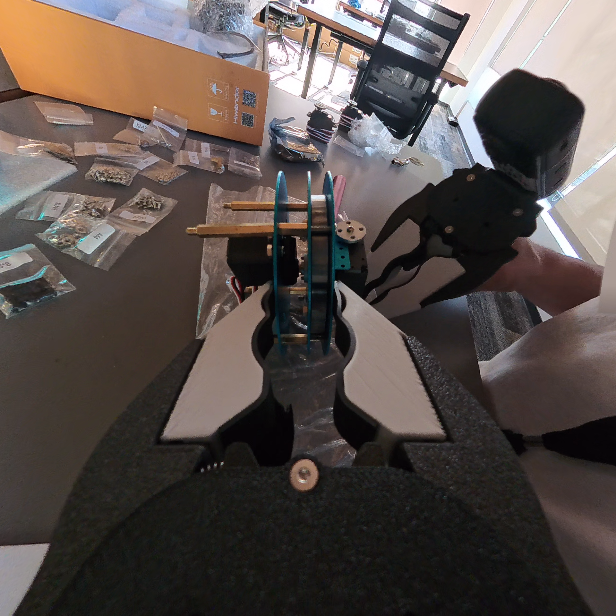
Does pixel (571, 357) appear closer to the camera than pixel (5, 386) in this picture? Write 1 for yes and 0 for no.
0
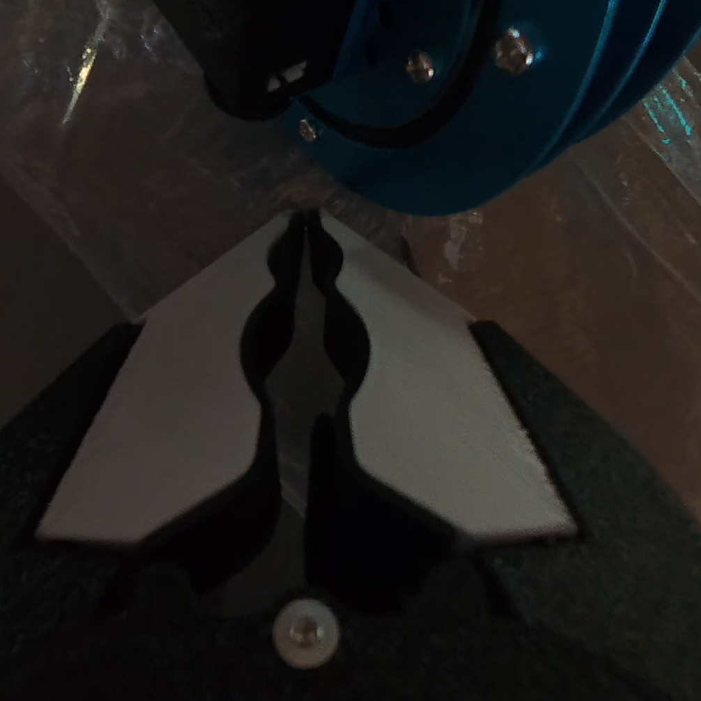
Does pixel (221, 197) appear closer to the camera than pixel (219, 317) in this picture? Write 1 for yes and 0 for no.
0
